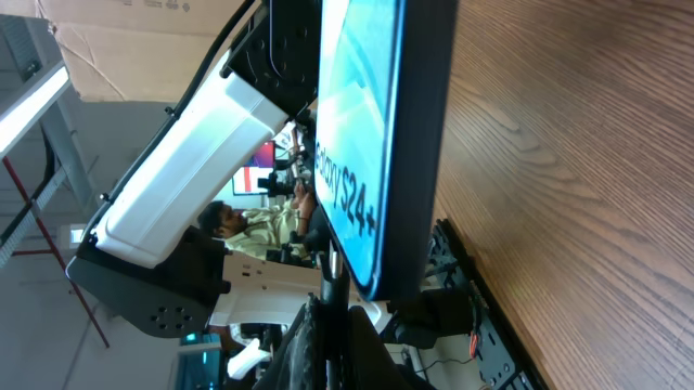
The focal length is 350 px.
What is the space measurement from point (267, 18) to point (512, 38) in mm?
337

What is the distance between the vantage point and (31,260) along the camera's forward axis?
153.17 inches

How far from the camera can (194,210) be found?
0.977 ft

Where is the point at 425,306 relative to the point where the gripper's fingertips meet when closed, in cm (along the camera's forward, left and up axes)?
(37.0, -10.9, -11.4)

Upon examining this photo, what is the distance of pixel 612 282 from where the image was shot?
12.28 inches

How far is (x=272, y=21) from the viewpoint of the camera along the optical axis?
0.723 feet

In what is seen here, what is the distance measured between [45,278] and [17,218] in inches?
40.51

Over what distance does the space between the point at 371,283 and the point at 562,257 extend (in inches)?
15.19

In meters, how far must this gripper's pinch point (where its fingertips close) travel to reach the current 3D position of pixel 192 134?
0.219

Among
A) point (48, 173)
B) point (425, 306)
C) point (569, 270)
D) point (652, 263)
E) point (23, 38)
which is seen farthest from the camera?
point (48, 173)

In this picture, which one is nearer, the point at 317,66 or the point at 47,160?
the point at 317,66

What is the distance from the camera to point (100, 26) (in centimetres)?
70.9

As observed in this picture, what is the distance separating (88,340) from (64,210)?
1576 millimetres

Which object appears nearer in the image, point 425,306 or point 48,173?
point 425,306

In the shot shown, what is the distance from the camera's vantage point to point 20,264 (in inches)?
149.78

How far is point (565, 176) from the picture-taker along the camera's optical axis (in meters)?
0.359

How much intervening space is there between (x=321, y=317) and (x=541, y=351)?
413 millimetres

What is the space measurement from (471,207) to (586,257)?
0.637 ft

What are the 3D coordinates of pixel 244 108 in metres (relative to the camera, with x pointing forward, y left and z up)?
(0.255, 0.072, 0.061)

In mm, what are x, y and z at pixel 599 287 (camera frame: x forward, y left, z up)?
(325, -238, -88)

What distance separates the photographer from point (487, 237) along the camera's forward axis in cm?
48.5

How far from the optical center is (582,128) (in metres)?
0.339

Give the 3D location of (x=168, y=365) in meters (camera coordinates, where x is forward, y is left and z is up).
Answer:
(4.192, 2.102, -2.072)

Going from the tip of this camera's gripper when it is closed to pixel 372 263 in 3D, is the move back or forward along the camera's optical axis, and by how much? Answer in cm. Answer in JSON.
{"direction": "back", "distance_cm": 4.0}

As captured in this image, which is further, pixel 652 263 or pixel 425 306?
pixel 425 306

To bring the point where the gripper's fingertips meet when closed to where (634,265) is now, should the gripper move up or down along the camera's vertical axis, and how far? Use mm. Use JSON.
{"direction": "down", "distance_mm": 26}

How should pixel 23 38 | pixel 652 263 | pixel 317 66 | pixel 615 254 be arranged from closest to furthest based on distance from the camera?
pixel 317 66, pixel 652 263, pixel 615 254, pixel 23 38
